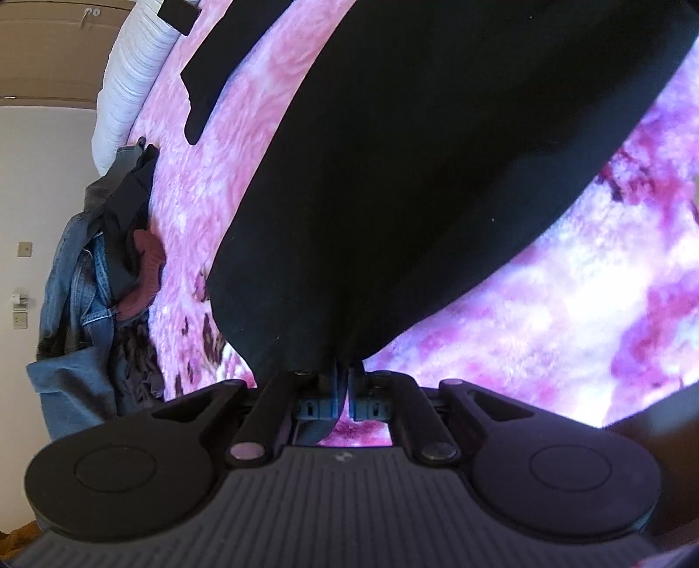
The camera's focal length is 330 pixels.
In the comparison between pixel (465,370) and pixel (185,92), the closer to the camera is pixel (465,370).
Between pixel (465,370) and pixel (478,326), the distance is 2 centimeters.
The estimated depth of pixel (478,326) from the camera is 12 centimeters.
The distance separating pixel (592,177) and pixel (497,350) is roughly 8 centimeters.
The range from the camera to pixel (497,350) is 12 centimeters.
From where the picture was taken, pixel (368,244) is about 16 centimeters away.
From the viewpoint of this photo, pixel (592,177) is 9 centimeters away.
